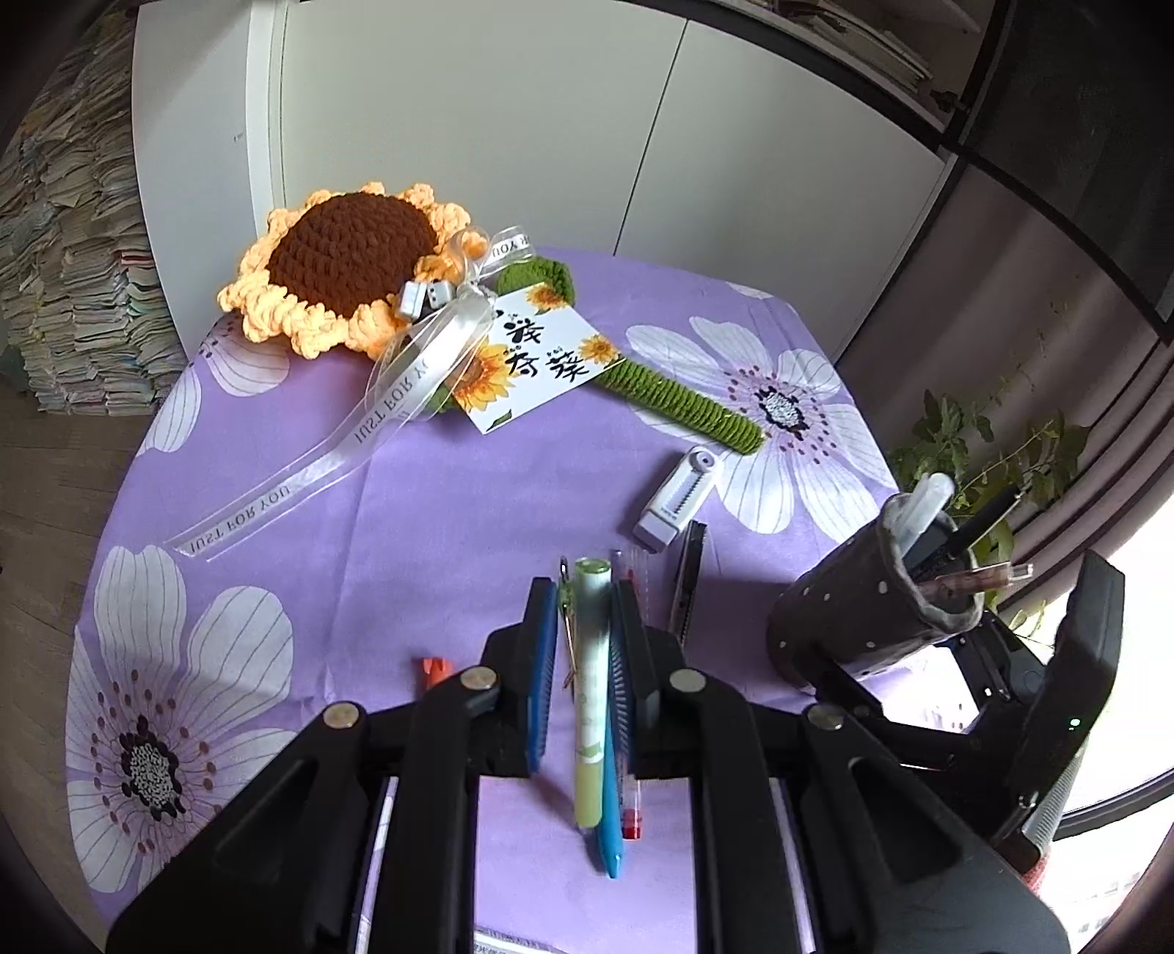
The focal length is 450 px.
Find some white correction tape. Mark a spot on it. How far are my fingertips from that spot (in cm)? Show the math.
Where the fingertips would meet: pixel (588, 597), depth ≈ 13.1 cm
White correction tape: pixel (678, 500), depth ≈ 24.4 cm
Forward = object depth - fingertip depth = 24.4 - 13.1 = 11.3 cm
Right of the fingertips ≈ 4.9 cm
Down from the fingertips ≈ -2.4 cm
Distance = sqrt(forward^2 + right^2 + down^2) = sqrt(11.3^2 + 4.9^2 + (-2.4)^2) = 12.5 cm
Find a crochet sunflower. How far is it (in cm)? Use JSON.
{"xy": [352, 265], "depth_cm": 24.0}
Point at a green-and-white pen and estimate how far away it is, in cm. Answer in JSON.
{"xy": [591, 690], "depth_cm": 12.4}
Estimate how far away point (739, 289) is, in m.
0.460
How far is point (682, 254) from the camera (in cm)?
64.1
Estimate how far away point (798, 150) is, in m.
0.482
